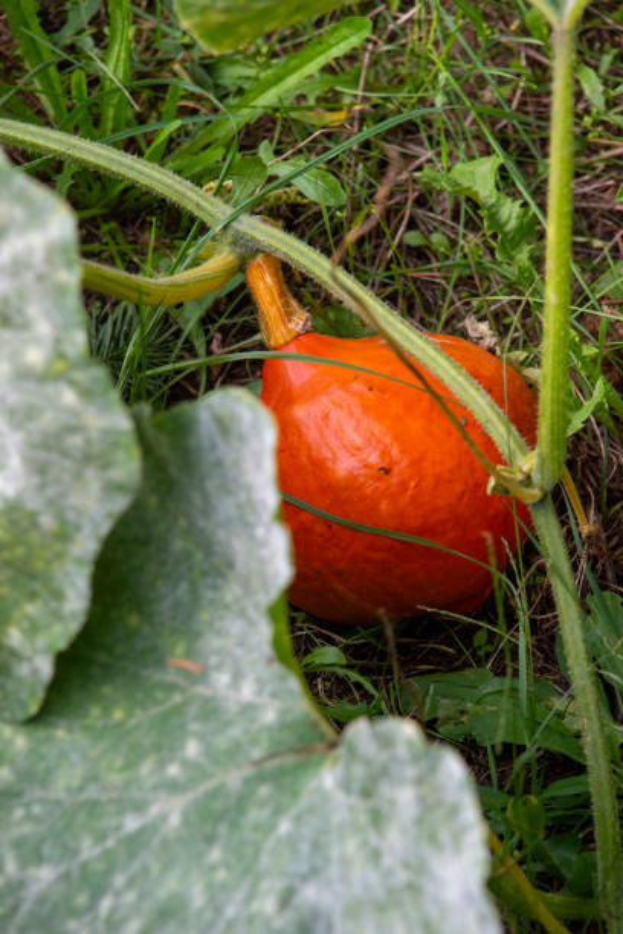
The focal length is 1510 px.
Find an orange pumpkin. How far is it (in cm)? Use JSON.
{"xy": [385, 470], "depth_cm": 85.3}
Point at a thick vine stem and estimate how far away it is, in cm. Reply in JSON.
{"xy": [558, 269], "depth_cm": 73.2}
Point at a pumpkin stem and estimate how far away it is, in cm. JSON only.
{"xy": [275, 302], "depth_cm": 91.7}
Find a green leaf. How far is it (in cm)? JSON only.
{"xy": [278, 84], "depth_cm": 100.7}
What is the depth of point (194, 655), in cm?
66.0
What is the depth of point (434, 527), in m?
0.863
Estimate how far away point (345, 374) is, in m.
0.877
